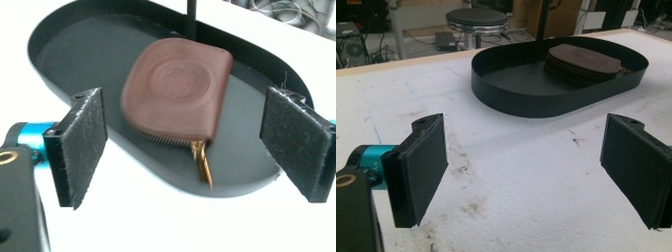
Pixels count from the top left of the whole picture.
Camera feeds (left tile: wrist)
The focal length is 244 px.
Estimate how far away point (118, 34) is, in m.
0.290
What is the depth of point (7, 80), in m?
0.259
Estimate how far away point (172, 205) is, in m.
0.178
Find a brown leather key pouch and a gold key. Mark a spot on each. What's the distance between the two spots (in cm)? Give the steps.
Brown leather key pouch: at (176, 92), depth ≈ 20.3 cm
Gold key: at (202, 165), depth ≈ 18.7 cm
Gap in the image plane ≈ 6.0 cm
Depth gap = 20.3 - 18.7 = 1.6 cm
Distance = √(gap in the image plane² + depth gap²) = √(6.0² + 1.6²) = 6.2 cm
